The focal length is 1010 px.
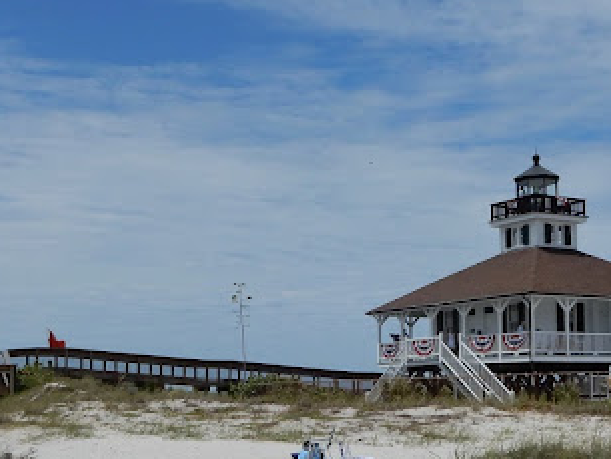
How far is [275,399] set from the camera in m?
34.9

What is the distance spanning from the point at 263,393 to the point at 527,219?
45.2 ft

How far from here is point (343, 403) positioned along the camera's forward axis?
3225 centimetres

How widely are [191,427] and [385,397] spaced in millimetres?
9255

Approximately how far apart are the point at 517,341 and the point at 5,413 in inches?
709

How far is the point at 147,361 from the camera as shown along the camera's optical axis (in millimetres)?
40728

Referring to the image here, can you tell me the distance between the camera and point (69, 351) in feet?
135

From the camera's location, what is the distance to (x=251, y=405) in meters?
33.1

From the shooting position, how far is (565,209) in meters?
43.4

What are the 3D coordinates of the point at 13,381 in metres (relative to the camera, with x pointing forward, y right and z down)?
(38.48, -11.31, 5.90)

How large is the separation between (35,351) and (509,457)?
28.6m

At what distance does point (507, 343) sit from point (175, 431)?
1553 centimetres

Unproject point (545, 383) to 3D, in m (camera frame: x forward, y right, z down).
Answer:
(33.66, 7.89, 5.09)

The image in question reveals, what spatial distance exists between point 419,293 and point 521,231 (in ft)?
17.1

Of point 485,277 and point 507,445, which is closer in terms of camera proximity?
point 507,445

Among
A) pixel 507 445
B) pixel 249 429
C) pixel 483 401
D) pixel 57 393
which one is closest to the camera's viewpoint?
pixel 507 445

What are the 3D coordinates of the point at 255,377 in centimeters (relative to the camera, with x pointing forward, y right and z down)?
(3980, -199, 587)

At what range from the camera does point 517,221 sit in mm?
43511

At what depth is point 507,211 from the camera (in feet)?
145

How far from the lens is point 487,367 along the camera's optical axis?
35429mm

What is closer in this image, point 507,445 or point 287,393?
point 507,445

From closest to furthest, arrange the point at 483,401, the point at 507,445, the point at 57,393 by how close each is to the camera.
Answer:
the point at 507,445 → the point at 483,401 → the point at 57,393
